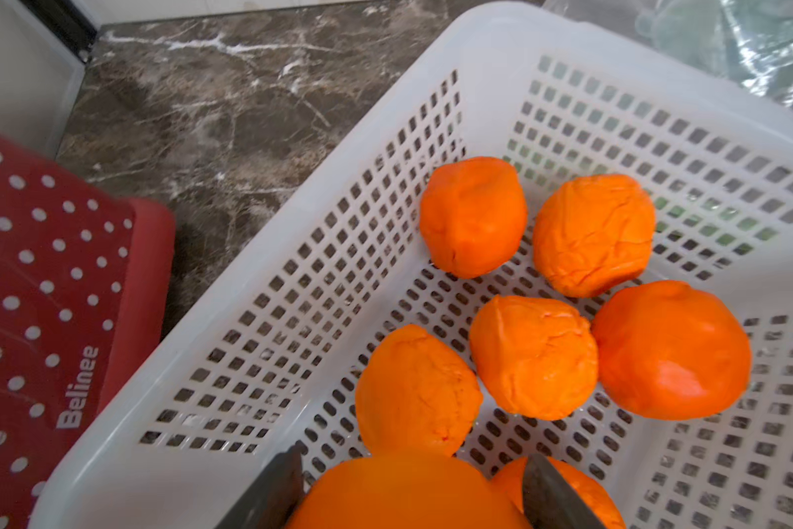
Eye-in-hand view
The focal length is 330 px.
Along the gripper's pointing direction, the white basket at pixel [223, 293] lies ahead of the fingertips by 73 millimeters.
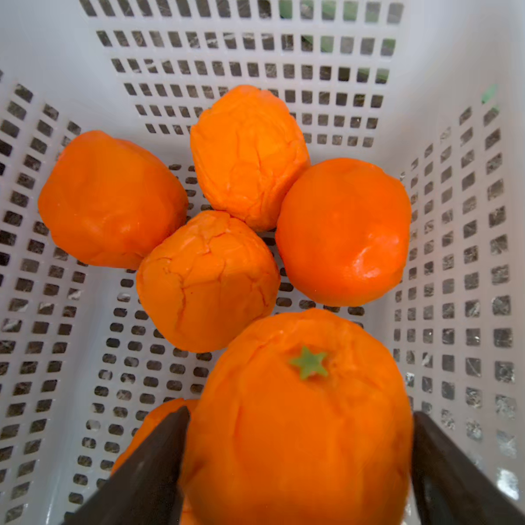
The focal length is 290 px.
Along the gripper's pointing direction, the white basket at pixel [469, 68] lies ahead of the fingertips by 98 millimeters.
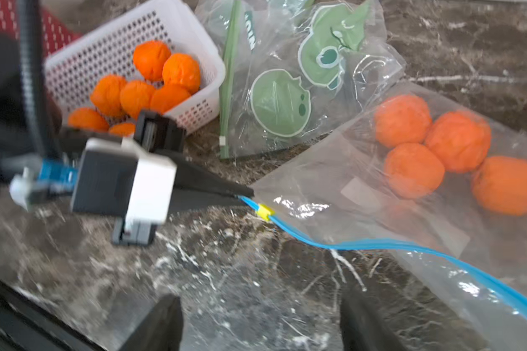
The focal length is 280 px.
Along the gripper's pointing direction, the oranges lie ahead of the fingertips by 257 millimeters.
